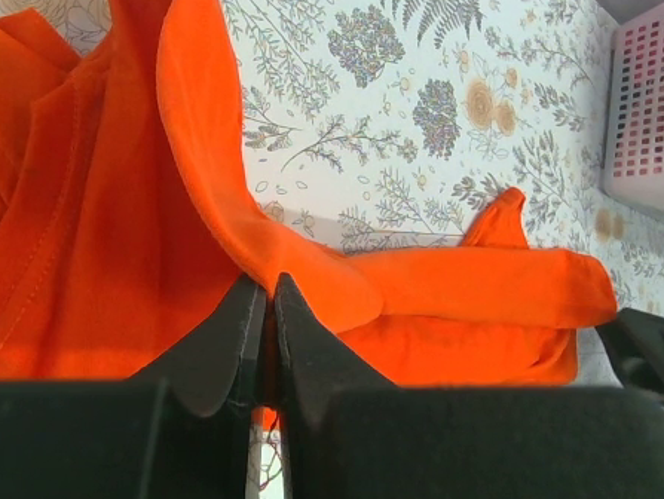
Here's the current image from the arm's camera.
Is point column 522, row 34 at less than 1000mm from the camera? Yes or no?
yes

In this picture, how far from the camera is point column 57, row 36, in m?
Roughly 0.240m.

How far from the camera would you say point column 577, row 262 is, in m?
Maybe 0.569m.

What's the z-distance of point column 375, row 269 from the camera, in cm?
Maybe 37.7cm.

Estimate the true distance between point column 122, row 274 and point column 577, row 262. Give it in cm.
Just about 44.9cm.

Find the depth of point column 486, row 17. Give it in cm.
49.2cm or so.

